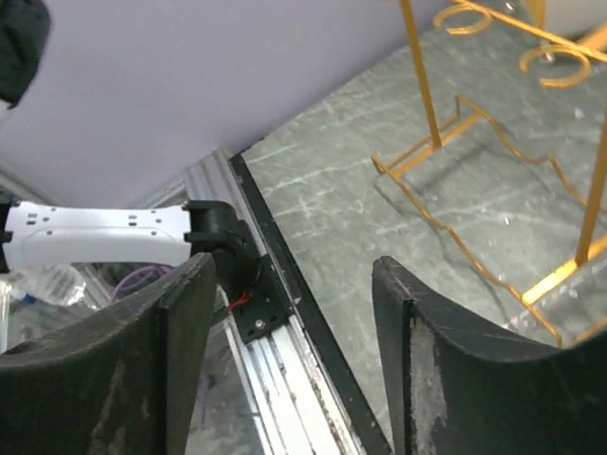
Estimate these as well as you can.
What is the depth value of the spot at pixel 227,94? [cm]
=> 79 cm.
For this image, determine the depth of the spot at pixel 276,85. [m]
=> 0.81 m.
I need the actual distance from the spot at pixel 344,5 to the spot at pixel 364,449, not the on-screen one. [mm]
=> 664 mm.
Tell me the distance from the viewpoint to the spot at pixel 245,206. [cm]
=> 76 cm.
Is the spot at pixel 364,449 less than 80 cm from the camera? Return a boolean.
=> True
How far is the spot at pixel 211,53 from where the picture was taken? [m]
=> 0.72 m.
